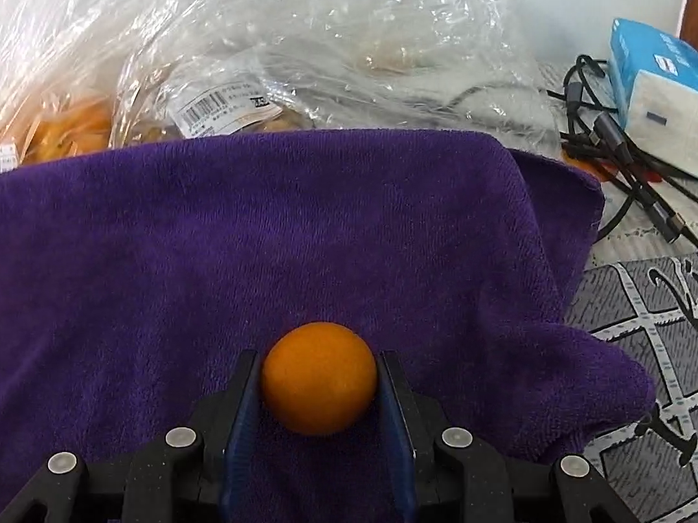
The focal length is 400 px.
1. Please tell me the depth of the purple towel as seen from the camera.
6.4 in
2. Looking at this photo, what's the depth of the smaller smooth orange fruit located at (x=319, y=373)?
3.9 in
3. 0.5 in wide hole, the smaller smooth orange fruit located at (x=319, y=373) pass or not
No
